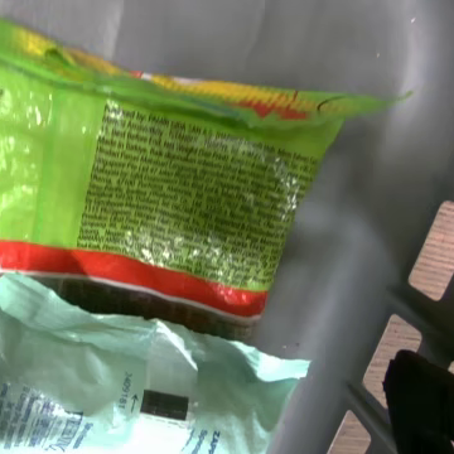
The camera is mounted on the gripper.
- Does reaching the green packet at (106, 384) mean moving the hand left or right?
= left
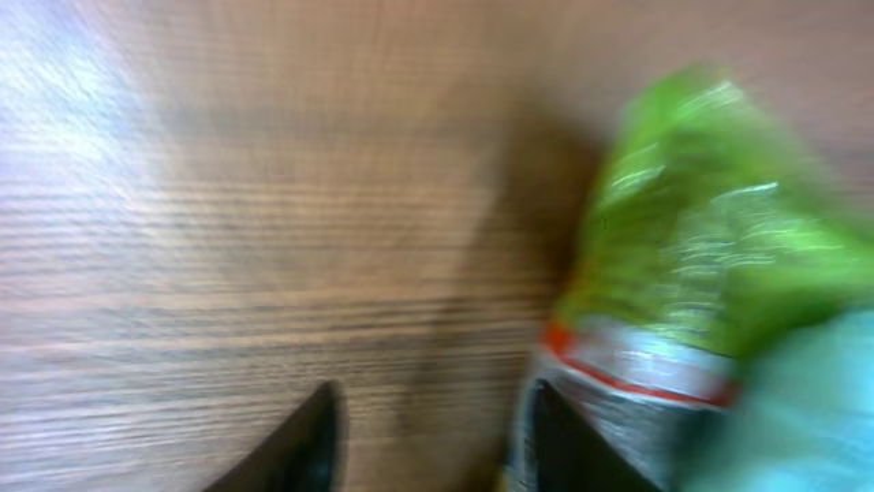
- Does reaching the green packet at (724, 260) mean moving the hand left or right?
= right
